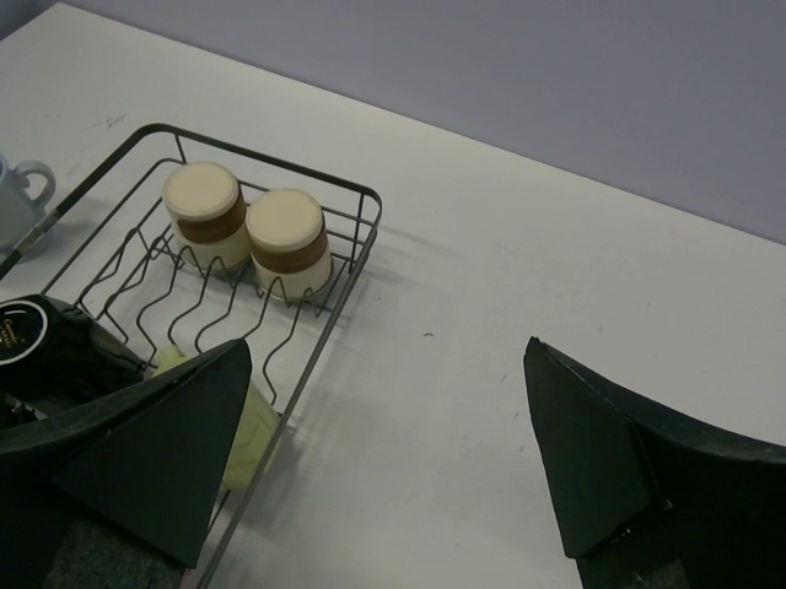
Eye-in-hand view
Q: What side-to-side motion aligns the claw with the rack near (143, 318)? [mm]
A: left 253 millimetres
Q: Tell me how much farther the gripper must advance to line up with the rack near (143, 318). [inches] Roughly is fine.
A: roughly 8 inches
